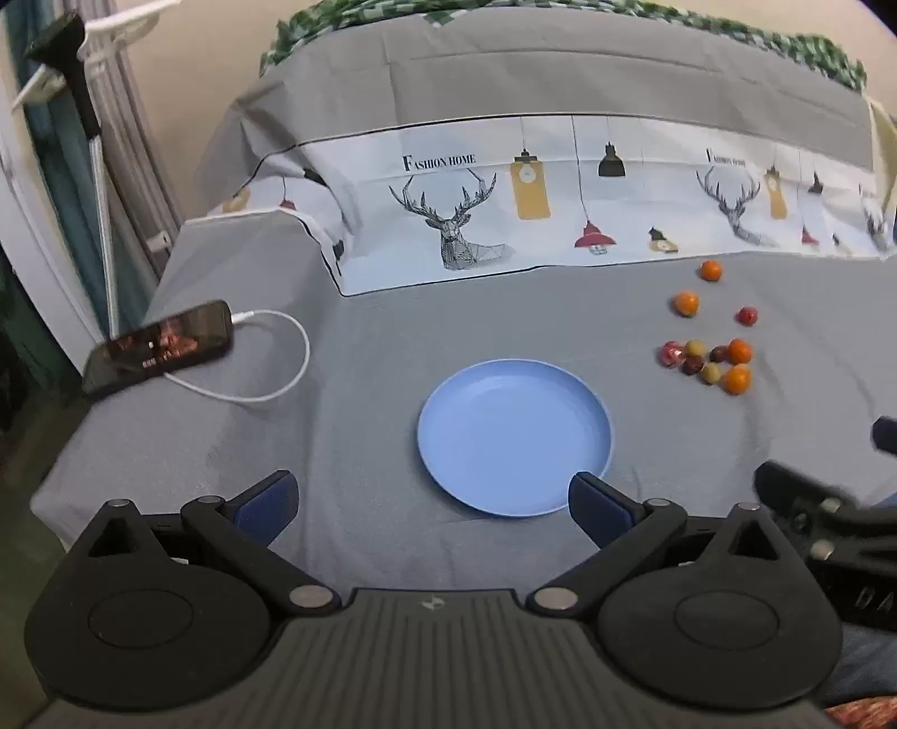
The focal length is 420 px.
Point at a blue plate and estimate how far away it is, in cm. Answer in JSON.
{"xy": [505, 434], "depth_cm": 43.0}
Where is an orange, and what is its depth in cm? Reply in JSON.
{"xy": [739, 350], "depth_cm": 45.0}
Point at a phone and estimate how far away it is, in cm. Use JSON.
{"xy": [197, 335], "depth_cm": 33.2}
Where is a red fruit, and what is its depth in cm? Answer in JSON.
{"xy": [749, 314], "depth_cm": 49.9}
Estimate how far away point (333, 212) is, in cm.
63.6
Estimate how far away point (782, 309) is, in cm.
51.3
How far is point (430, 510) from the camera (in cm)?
38.1
